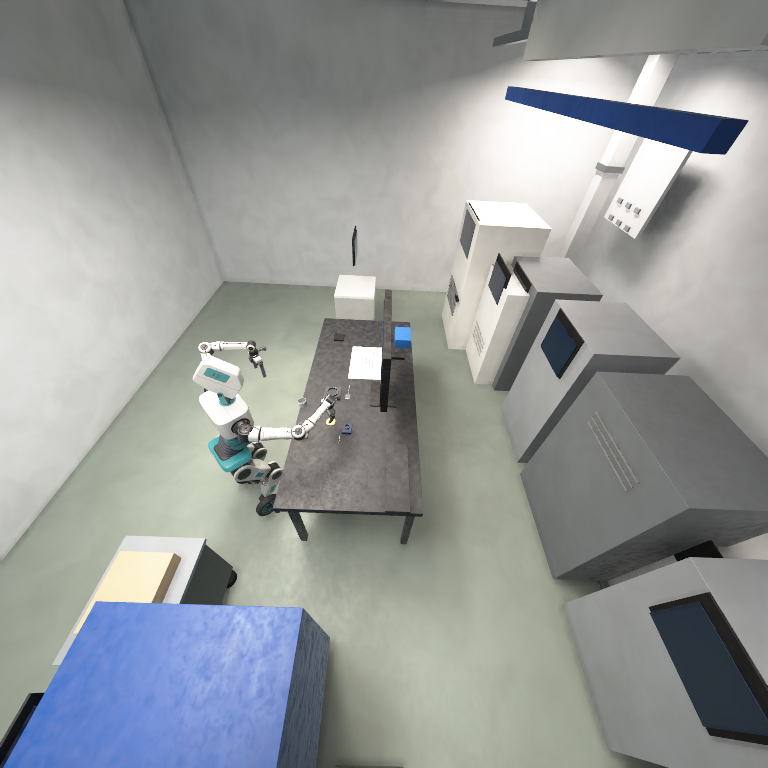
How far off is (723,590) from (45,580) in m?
4.09

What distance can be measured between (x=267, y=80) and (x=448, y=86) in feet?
6.92

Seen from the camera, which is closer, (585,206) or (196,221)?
(585,206)

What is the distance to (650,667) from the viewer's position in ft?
5.07

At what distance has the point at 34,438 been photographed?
250.0 cm

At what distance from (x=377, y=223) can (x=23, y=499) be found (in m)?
4.89

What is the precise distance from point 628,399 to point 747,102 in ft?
9.88

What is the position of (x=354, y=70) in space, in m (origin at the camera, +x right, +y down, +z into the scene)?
(-0.336, -3.573, 3.466)

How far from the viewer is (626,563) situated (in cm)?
203.4

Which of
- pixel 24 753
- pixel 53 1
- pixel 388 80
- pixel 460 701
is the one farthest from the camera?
pixel 388 80

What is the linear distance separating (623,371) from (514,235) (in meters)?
1.83

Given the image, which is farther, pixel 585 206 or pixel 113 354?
pixel 585 206

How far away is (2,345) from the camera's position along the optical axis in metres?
2.26

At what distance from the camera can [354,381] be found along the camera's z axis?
2710 mm

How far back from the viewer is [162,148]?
12.371 ft

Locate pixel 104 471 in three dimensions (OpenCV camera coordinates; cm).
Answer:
(-261.4, 81.8, 284.4)

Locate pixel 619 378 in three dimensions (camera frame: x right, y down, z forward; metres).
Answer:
(1.524, -0.036, 1.968)

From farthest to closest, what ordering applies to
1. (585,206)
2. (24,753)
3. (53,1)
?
(585,206) → (53,1) → (24,753)

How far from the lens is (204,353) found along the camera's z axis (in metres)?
2.13

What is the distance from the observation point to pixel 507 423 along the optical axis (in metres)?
3.37

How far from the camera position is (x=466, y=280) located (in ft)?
11.73

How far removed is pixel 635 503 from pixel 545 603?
3.856 ft
